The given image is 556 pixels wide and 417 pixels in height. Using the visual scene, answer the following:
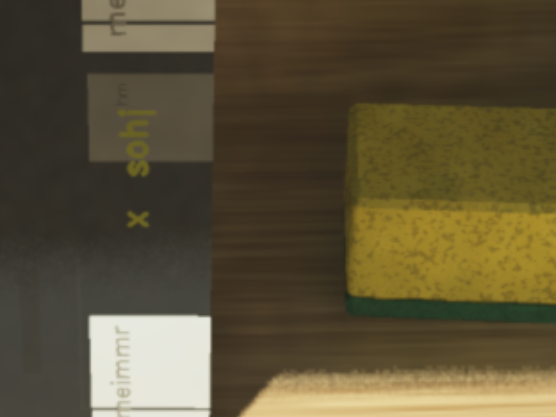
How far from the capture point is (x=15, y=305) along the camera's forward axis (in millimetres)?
493

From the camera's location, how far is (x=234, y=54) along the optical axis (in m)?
0.62

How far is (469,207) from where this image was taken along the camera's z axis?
0.56 m

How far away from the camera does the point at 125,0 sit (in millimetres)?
449
